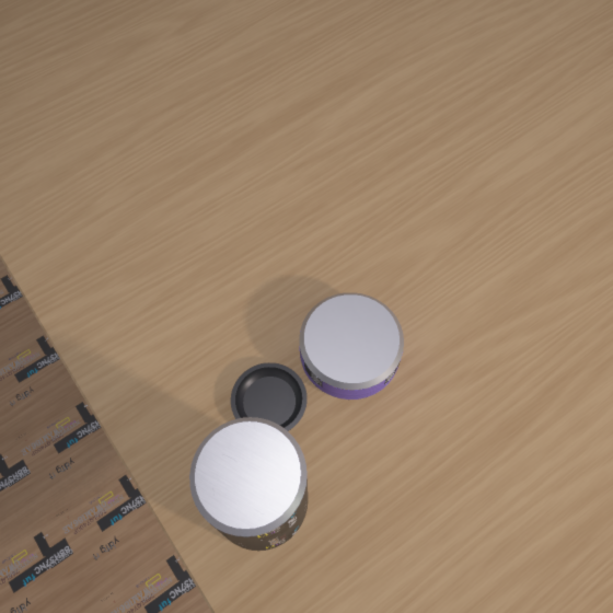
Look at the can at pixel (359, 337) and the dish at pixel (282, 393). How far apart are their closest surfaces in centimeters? Around 0.6 cm
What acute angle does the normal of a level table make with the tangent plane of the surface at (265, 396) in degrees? Around 90°
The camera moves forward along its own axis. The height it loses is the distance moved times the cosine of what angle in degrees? Around 25°
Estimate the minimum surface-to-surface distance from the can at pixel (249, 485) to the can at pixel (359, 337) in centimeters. Around 6.2 cm
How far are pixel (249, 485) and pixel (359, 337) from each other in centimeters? Around 16.8 cm
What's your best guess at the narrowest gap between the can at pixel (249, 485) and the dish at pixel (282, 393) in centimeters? Around 1.1 cm
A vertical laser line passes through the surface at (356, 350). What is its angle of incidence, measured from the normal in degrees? Around 0°
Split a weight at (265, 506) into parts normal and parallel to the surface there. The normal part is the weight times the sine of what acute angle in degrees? Around 90°
